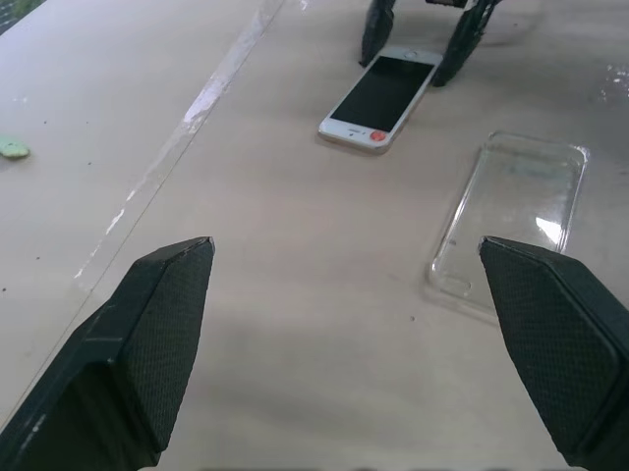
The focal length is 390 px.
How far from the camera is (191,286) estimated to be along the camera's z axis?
8.5 cm

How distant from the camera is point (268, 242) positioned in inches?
9.12

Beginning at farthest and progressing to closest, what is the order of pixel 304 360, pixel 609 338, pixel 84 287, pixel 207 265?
pixel 84 287 > pixel 304 360 > pixel 207 265 > pixel 609 338

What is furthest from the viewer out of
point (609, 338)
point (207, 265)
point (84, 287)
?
point (84, 287)

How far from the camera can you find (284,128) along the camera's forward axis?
0.30 metres

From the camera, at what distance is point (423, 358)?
0.17 meters

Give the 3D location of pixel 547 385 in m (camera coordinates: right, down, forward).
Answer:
(0.044, 0.028, 0.073)

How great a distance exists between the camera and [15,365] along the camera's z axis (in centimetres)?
21.3

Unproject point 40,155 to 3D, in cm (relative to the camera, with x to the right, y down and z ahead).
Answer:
(-24.0, -7.1, 33.6)

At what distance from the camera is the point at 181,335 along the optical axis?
0.254 ft

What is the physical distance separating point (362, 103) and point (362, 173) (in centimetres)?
7.1

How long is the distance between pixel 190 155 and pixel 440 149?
0.18 metres

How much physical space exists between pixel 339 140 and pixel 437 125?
0.07 metres

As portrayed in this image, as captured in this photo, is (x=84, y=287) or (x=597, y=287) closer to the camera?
(x=597, y=287)

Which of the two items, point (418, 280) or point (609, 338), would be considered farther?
point (418, 280)

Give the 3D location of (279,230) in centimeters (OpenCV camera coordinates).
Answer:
(-2.1, -0.4, 23.6)

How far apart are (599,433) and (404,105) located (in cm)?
25.7

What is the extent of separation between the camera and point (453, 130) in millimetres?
261

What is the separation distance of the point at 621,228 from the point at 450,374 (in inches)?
4.76

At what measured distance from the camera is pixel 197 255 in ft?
0.30

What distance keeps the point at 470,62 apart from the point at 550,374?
0.29 m

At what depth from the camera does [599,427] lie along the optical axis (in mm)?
62

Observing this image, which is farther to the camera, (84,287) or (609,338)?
(84,287)
